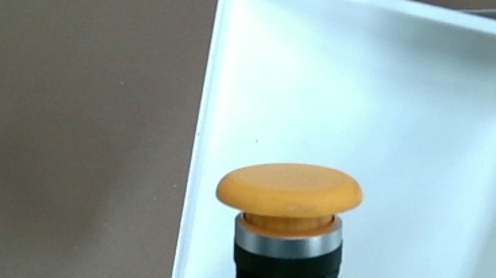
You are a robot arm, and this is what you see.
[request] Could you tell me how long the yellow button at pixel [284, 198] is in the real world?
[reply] 3.9 centimeters
